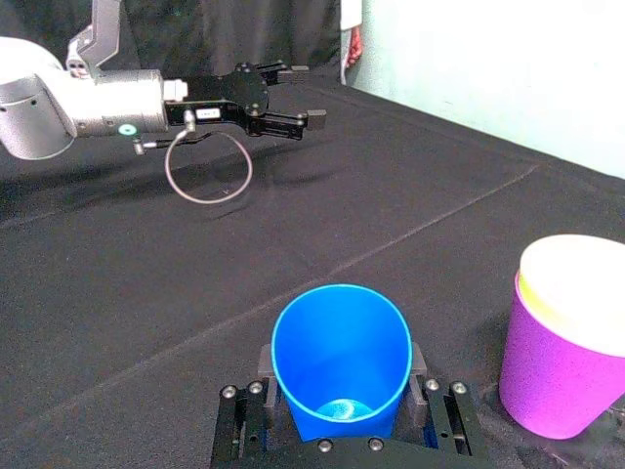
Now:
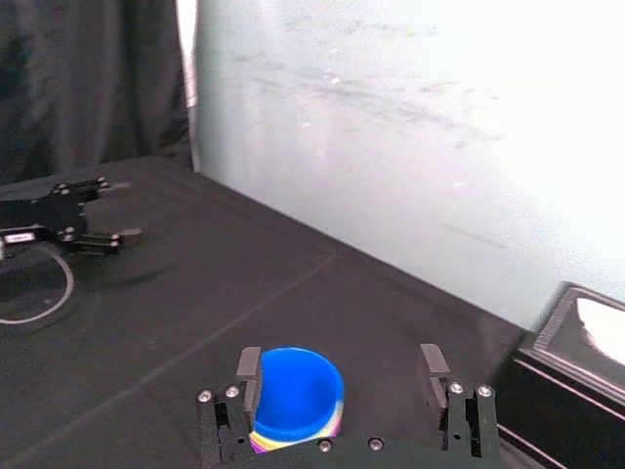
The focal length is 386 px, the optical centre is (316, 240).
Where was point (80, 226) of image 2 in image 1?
[264, 104]
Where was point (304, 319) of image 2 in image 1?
[515, 227]
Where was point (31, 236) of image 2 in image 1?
[218, 113]
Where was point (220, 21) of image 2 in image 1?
out of view
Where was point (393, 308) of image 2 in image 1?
out of view
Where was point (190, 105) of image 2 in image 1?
[341, 22]
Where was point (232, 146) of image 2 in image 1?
[379, 71]
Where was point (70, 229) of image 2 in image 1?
[255, 105]
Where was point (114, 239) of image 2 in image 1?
[299, 119]
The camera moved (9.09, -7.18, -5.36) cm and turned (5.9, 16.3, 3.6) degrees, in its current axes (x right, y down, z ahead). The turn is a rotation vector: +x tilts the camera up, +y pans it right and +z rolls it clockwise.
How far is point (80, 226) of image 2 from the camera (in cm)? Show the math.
Match in image 1: (264, 104)
Lens distortion: small
Without the rotation = (264, 104) rotated by (-5.9, -16.3, -3.6) degrees = (140, 145)
Disparity in y = 145 - 226 = -81 px
Pixels from centre = 145 - 240 = -95 px
Depth = (focal length * move down - pixels from centre * move ahead) / disparity = (386 * (-7.18) - (-95) * (-5.36)) / (-81) = (-2771.48 - 509.2) / (-81) = -3280.68 / (-81) = 40.5 cm
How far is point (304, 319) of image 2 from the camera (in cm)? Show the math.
Match in image 1: (515, 227)
Lens distortion: small
Without the rotation = (515, 227) rotated by (-5.9, -16.3, -3.6) degrees = (391, 258)
Disparity in x = 391 - 304 = 87 px
Pixels from centre = 391 - 316 = 75 px
Depth = (focal length * move right - pixels from centre * move ahead) / disparity = (386 * 9.09 - 75 * (-5.36)) / 87 = (3508.74 - (-402)) / 87 = 3910.74 / 87 = 45.0 cm
